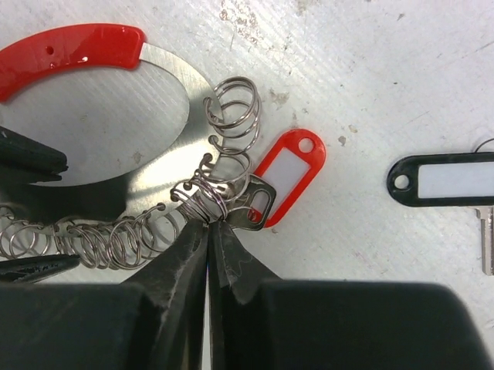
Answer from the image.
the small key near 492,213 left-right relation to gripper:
Right
